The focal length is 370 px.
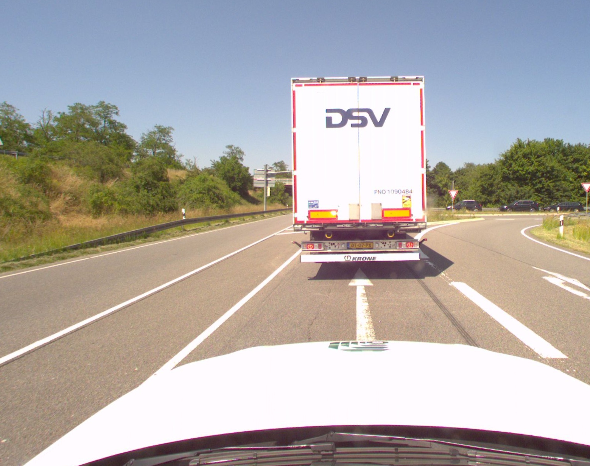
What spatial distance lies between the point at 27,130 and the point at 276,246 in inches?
1921

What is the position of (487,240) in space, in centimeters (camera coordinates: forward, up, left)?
(1367, -31, -773)

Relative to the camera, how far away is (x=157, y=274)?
349 inches

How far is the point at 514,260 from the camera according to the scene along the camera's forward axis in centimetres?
877

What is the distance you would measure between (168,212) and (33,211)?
11.5m

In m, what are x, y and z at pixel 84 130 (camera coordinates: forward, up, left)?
(60.52, 15.62, 31.11)

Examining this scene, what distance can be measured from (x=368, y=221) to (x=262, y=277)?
2.54 metres

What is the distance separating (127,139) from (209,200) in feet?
134

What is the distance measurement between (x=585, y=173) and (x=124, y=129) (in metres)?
73.6

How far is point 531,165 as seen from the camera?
47467 mm

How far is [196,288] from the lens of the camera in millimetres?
7139

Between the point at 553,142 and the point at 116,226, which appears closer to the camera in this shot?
the point at 116,226

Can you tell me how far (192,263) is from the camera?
407 inches

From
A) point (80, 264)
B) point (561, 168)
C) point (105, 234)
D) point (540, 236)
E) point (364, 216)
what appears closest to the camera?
point (364, 216)

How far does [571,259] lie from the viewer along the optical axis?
884 cm

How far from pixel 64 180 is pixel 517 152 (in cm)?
5136

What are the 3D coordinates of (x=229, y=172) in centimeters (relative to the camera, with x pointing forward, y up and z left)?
(7254, 1157, 1196)

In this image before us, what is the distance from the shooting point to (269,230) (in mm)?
21550

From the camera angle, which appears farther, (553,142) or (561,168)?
(553,142)

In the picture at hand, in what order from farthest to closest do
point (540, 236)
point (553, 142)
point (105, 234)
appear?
point (553, 142)
point (105, 234)
point (540, 236)

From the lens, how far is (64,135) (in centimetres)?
6501

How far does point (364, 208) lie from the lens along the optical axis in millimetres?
7347

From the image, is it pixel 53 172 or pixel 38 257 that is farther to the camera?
pixel 53 172
